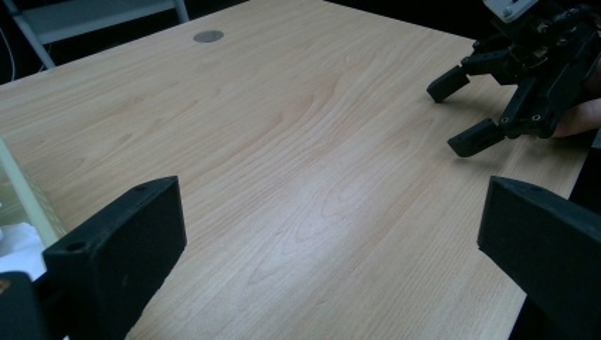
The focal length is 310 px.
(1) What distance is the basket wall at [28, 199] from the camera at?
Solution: About 15.8cm.
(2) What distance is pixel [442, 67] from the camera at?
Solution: About 41.0cm.
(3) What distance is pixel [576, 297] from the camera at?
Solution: About 6.3cm.
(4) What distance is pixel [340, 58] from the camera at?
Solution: About 43.4cm.
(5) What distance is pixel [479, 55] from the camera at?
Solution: About 31.1cm.
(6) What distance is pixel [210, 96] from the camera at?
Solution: About 37.7cm.
